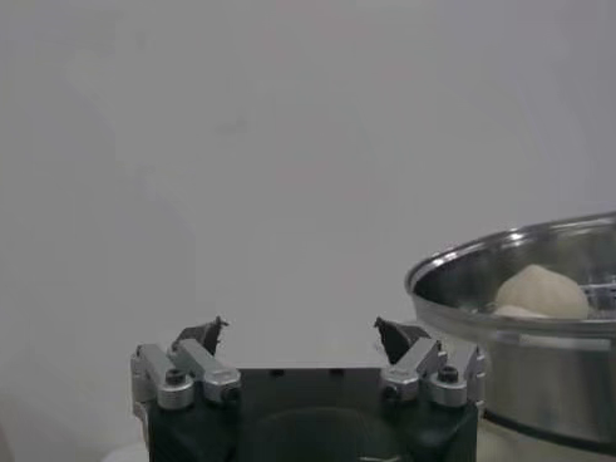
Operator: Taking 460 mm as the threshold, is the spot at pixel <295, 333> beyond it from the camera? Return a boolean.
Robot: True
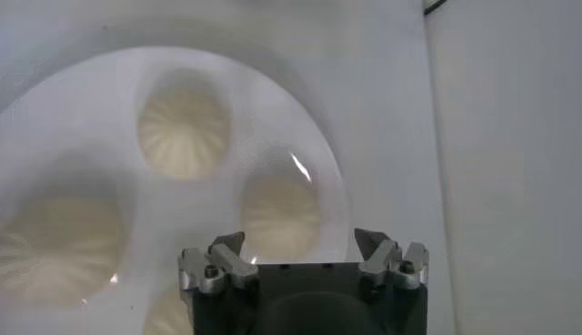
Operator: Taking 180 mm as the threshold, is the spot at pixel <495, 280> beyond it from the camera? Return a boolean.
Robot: True
